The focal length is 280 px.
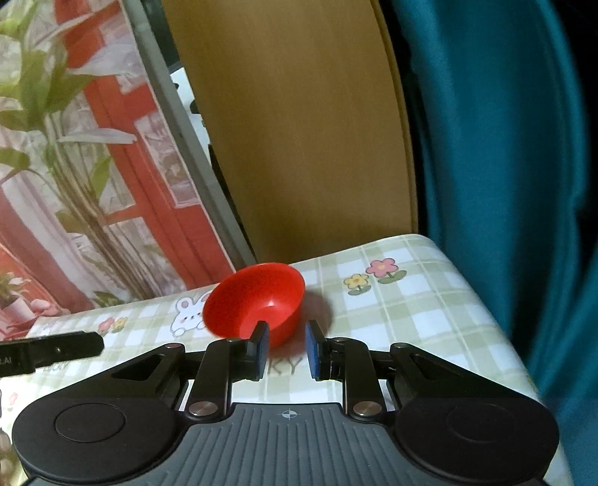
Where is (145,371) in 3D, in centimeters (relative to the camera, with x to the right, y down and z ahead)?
(-4.2, 3.3, 7.1)

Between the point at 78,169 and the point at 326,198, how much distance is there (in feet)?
1.38

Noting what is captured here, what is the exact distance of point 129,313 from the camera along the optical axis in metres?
0.45

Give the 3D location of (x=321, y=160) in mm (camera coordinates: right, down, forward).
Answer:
(55, -149, 402)

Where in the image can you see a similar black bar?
(49,351)

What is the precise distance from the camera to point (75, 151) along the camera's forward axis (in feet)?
1.09

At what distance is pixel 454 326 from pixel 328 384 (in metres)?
0.14

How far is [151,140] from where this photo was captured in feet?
1.12

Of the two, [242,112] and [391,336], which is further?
[242,112]

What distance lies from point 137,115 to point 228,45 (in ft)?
0.54

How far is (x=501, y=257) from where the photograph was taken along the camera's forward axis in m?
0.27

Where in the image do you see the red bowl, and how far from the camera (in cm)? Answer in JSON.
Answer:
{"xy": [254, 303], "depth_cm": 35.0}

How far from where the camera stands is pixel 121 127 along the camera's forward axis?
0.33m

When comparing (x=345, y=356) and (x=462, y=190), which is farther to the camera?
(x=462, y=190)

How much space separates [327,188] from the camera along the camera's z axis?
1.400 ft

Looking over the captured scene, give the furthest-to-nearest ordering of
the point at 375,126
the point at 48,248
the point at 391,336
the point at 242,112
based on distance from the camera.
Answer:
the point at 48,248
the point at 242,112
the point at 375,126
the point at 391,336

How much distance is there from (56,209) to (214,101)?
1.163 feet

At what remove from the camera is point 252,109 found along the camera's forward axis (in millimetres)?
379

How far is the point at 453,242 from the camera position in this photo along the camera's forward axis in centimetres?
35.7
